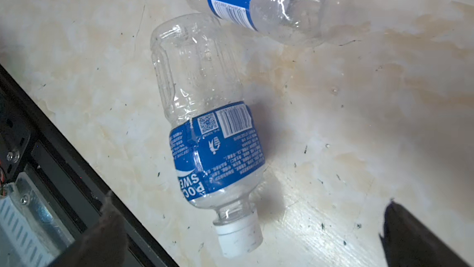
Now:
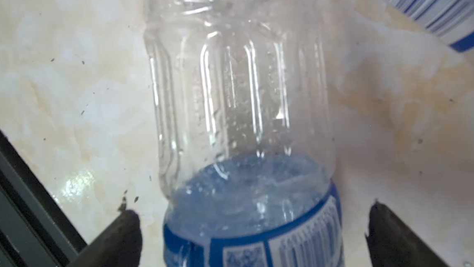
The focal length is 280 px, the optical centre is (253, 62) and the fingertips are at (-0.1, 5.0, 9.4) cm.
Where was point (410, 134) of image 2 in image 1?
[281, 84]
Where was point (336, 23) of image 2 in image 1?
[236, 43]
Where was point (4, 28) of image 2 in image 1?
[86, 100]
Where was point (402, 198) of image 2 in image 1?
[287, 119]
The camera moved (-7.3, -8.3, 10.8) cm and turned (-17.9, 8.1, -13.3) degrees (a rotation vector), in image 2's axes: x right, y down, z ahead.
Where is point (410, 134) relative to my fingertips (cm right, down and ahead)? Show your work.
Same point in image 1: (281, 84)
Lens distortion: small
Without the rotation = (281, 84) rotated by (17.9, -8.1, 13.3) degrees = (246, -3)
Disparity in x = 246 - 410 = -164 px
Pixels from centre = 246 - 253 = -7 px
Depth = (focal length * move right - pixels from centre * move ahead) / disparity = (280 * (-7.3) - (-7) * 10.8) / (-164) = (-2044 - (-75.6)) / (-164) = -1968.4 / (-164) = 12.0 cm
Right of the camera ≈ 6.8 cm
Down from the camera ≈ 2.9 cm
Offset = (right, down, depth) - fingertips = (6.8, 2.9, 12.0) - (-0.1, 5.0, 9.4) = (6.9, -2.1, 2.6) cm
Is that point where the fingertips would close? no
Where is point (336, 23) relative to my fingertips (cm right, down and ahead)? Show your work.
Same point in image 1: (236, 43)
Lens distortion: small
Without the rotation = (236, 43) rotated by (17.9, -8.1, 13.3) degrees = (209, -59)
Disparity in x = 209 - 336 = -127 px
Pixels from centre = 209 - 253 = -44 px
Depth = (focal length * move right - pixels from centre * move ahead) / disparity = (280 * (-7.3) - (-44) * 10.8) / (-127) = (-2044 - (-475.2)) / (-127) = -1568.8 / (-127) = 12.4 cm
Right of the camera = (x - centre x) * depth / focal length = (336 - 253) * 12.4 / 280 = 3.7 cm
Down from the camera = (y - centre y) * depth / focal length = (23 - 62) * 12.4 / 280 = -1.7 cm
Offset = (right, down, depth) - fingertips = (3.7, -1.7, 12.4) - (-0.1, 5.0, 9.4) = (3.8, -6.7, 3.0) cm
Is that point where the fingertips would close? no
